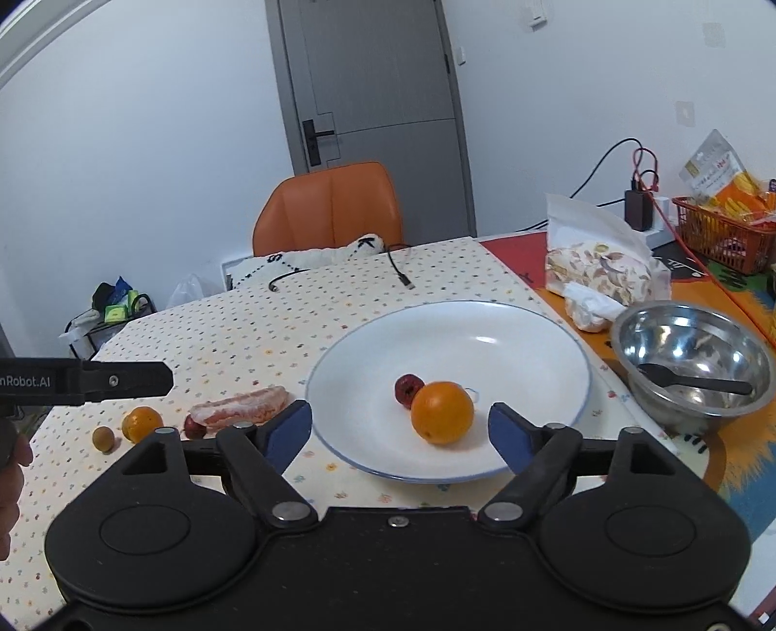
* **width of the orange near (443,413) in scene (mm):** 42
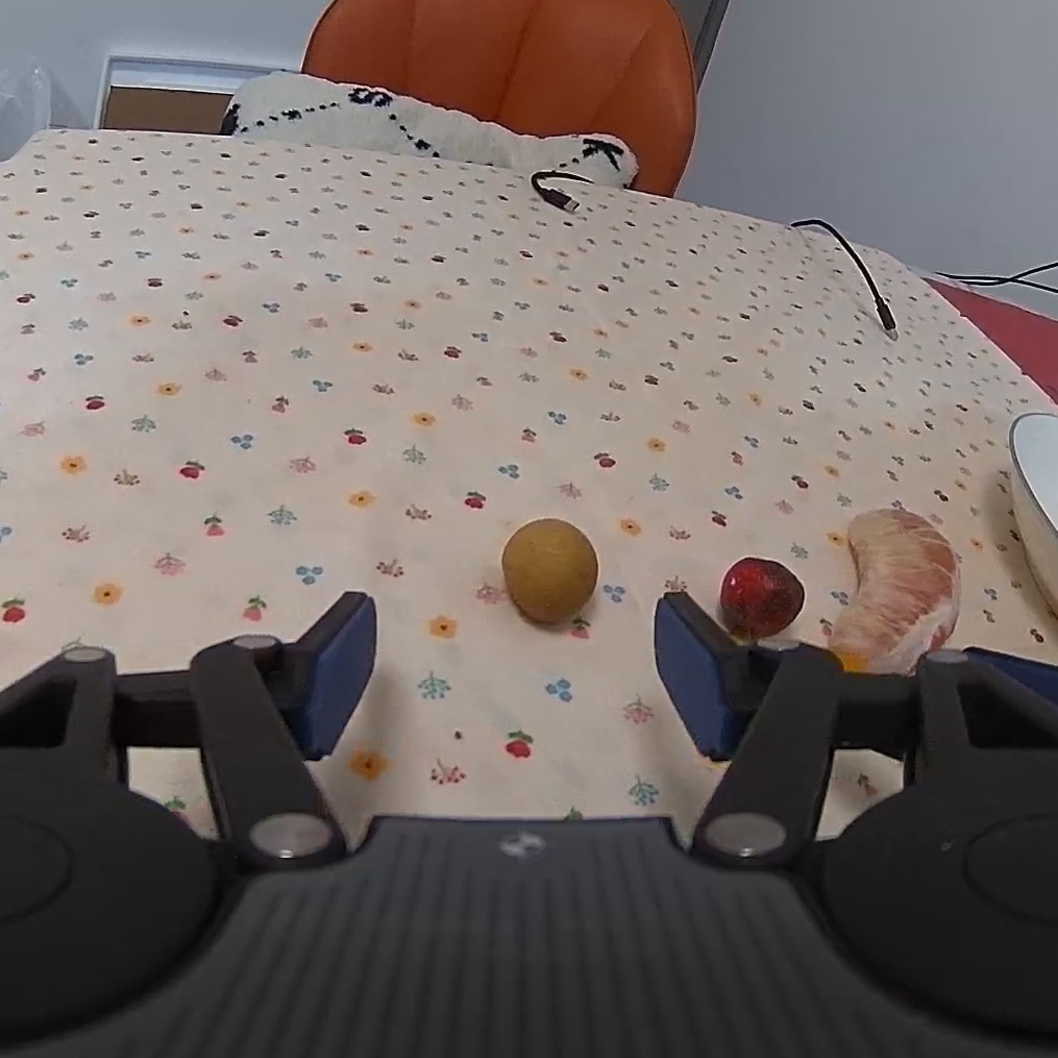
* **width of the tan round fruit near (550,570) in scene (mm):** 26
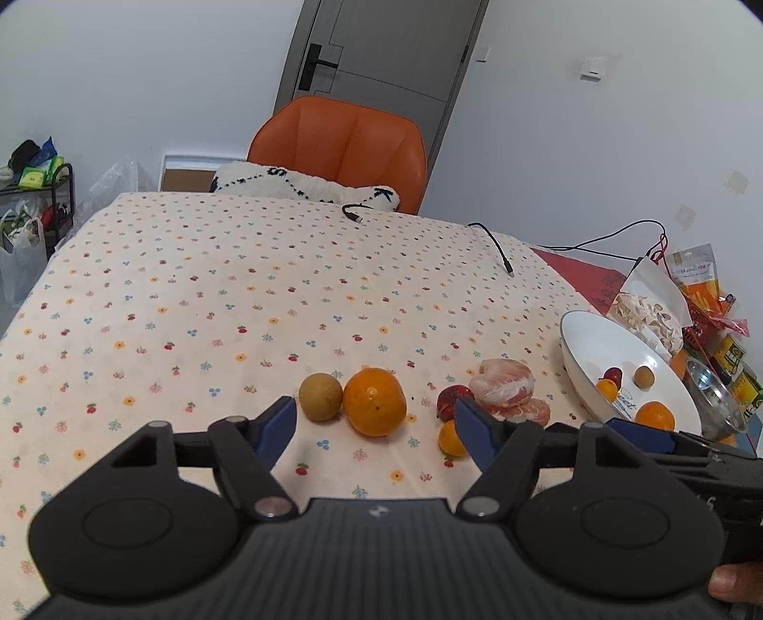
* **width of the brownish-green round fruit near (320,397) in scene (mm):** 26
